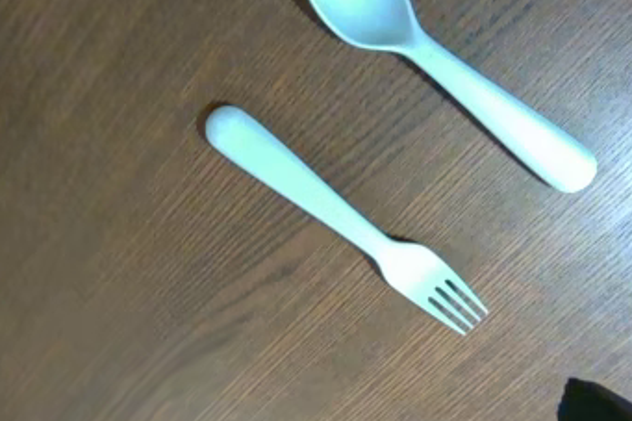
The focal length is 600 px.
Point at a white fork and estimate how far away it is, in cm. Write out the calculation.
Pixel: (414, 267)
Opposite edges: (207, 117), (480, 319)
Apparent size = √((480 − 207)² + (319 − 117)²) = 340 px
Real size ≈ 16.9 cm
Distance = focal length × real size / apparent size = 600 × 16.9 / 340 = 29.8 cm
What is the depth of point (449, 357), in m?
0.310
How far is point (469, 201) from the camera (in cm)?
28.7
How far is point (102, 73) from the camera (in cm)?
28.9
